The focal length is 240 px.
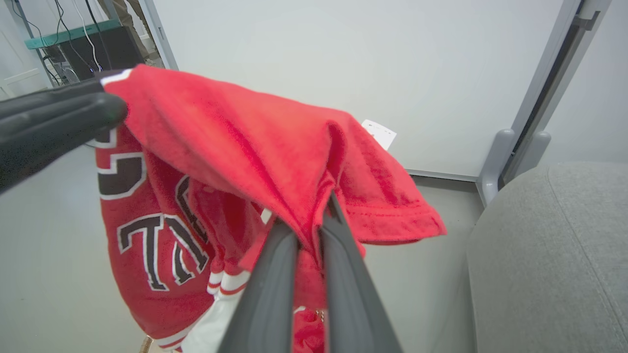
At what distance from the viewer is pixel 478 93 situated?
544 mm

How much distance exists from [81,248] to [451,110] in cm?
112.9

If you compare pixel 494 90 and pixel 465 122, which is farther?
pixel 465 122

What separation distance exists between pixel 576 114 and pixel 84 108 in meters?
0.815

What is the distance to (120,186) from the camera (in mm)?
118

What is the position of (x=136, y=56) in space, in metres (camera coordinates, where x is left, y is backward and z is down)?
(1.315, -1.746, -0.905)

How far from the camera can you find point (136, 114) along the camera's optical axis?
102 mm

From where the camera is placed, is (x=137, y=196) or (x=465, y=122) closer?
(x=137, y=196)

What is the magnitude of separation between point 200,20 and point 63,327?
83.9 centimetres

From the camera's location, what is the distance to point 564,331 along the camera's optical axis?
0.204 m

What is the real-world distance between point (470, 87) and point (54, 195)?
58.68 inches

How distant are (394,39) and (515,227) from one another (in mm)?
442

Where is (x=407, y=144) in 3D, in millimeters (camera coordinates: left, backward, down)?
(-276, -682, -91)

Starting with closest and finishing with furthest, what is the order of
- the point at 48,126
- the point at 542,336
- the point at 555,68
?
the point at 48,126, the point at 542,336, the point at 555,68

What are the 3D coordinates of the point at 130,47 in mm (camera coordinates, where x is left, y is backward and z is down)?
(1311, -1683, -940)

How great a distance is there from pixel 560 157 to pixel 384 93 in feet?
1.553

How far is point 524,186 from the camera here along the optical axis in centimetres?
34.5

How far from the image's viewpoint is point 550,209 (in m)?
0.286

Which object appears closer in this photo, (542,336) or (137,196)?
(137,196)

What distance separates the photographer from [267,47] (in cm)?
62.6

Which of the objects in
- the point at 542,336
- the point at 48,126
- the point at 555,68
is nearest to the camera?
the point at 48,126

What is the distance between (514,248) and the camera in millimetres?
306

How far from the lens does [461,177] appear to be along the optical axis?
700 millimetres
